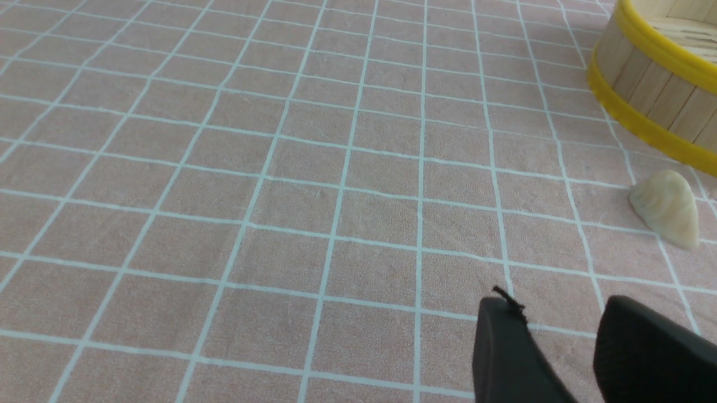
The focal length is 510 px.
Operator: Verify: width of the cream dumpling > 20 millimeters?
Robot: Yes
Operator: Measure the cream dumpling for me, longest side. Roughly is fine. Use a full sentence.
Robot: The true length of the cream dumpling, not its pixel size, is 51 millimeters.
Operator: Estimate the distance between the camera and the cream dumpling. Roughly is fine. Use a full sentence.
Robot: From the viewpoint of this photo, the cream dumpling is 319 millimeters away.
